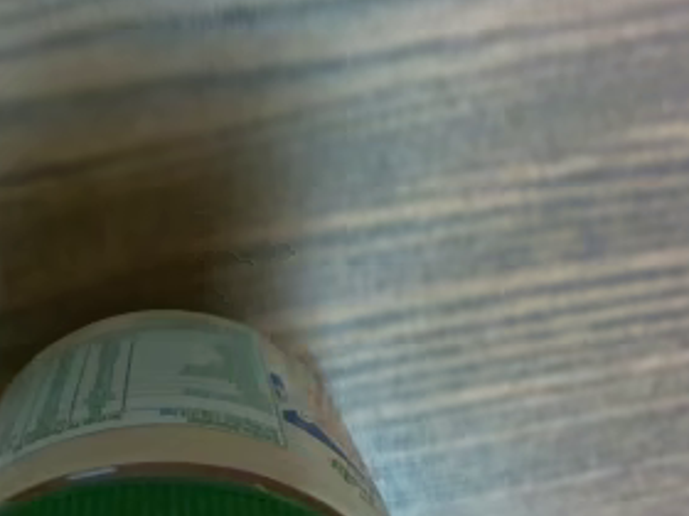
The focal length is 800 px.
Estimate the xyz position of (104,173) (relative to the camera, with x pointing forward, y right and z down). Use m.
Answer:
(0.130, -0.040, -0.014)

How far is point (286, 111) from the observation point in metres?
0.135

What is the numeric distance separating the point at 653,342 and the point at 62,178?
4.44 inches

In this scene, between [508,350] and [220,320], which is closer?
[220,320]

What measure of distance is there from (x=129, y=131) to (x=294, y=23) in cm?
3.2

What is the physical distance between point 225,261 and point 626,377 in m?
0.080

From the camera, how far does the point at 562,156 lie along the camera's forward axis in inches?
5.86

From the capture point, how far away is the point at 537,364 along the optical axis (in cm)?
15.8

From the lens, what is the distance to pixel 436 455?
15.8cm

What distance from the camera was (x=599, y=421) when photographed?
0.539 feet

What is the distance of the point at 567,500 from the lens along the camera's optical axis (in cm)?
16.7

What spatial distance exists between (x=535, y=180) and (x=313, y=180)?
39 mm

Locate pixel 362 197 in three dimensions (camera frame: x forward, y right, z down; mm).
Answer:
(142, 2, -10)

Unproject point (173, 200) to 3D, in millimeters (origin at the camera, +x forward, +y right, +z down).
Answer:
(134, -29, -10)

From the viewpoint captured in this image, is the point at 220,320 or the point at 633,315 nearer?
the point at 220,320

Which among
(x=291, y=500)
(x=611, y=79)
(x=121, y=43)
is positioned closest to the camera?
(x=291, y=500)

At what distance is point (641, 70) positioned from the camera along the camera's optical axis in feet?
0.486

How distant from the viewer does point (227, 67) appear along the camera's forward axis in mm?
131

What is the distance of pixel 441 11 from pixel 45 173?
0.070m

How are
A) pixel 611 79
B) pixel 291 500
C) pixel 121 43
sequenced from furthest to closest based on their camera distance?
pixel 611 79, pixel 121 43, pixel 291 500

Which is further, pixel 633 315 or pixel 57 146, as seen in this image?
pixel 633 315

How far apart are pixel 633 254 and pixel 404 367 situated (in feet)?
0.149

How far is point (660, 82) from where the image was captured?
0.150 meters
